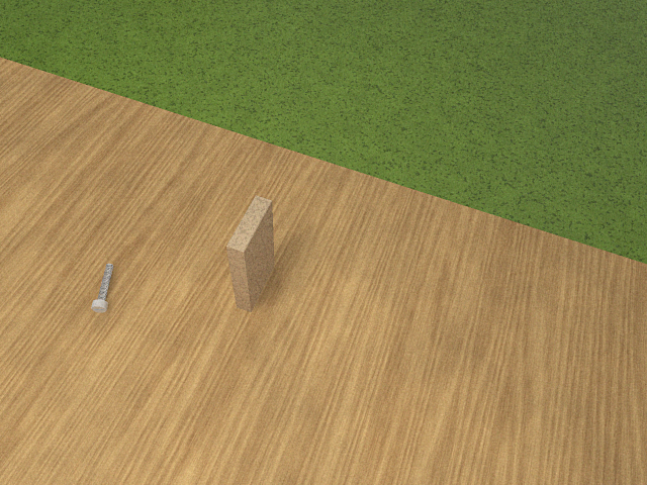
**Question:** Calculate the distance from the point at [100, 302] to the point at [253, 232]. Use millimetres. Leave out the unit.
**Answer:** 187

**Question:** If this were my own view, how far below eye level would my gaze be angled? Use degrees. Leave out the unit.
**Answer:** 55

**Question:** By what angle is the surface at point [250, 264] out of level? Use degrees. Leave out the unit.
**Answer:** 90

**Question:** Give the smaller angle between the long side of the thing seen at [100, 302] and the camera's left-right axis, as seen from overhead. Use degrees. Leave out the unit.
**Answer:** 89

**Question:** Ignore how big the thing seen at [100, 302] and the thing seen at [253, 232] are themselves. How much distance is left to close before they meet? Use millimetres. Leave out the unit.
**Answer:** 130

